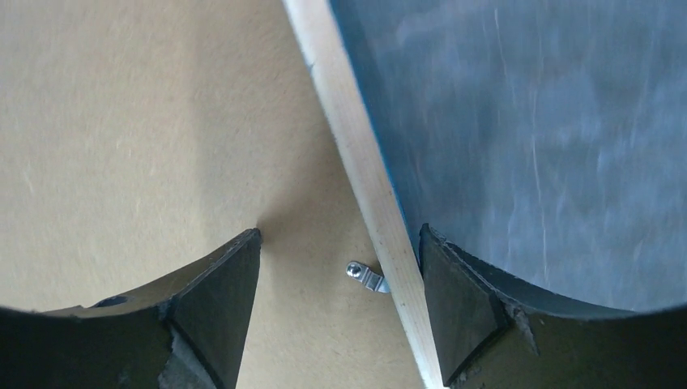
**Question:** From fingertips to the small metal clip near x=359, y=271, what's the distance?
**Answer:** Around 24 millimetres

